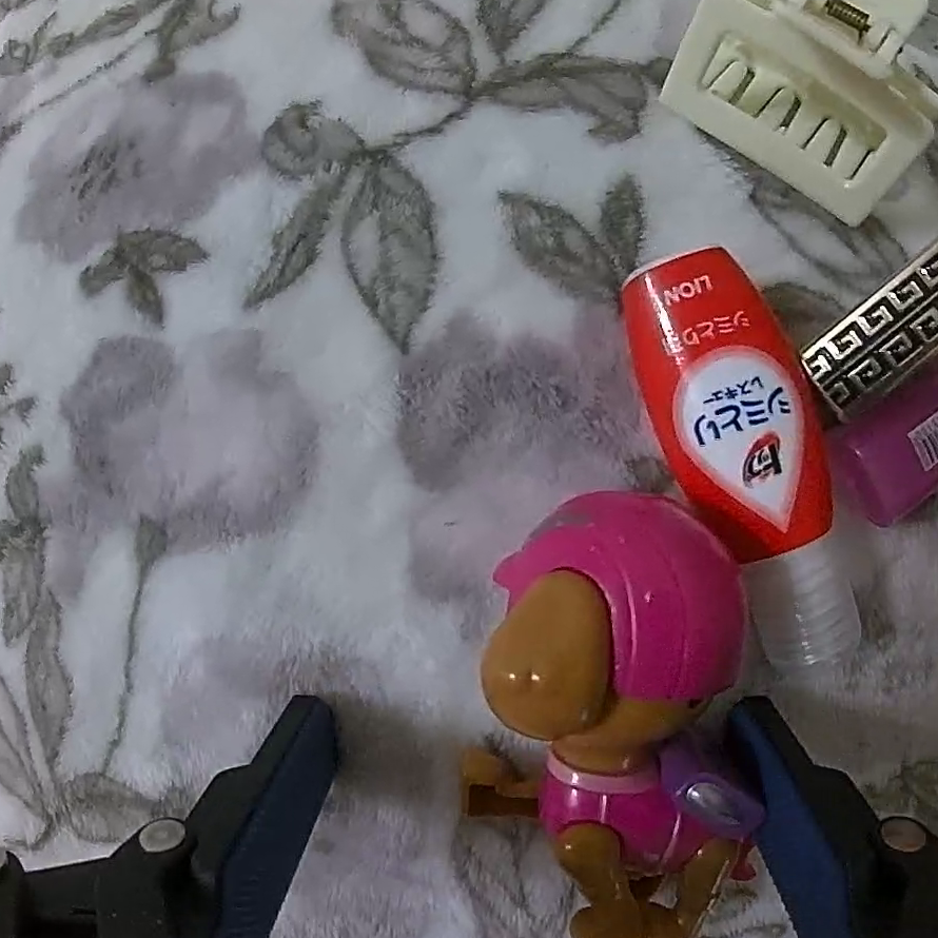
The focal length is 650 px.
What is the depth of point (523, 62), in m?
0.114
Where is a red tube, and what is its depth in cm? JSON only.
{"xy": [718, 372], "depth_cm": 9.5}
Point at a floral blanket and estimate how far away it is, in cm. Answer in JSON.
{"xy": [156, 319], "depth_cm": 11.5}
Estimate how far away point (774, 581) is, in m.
0.099
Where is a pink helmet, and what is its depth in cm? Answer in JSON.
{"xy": [665, 577], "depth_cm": 8.3}
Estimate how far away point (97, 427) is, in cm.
11.5
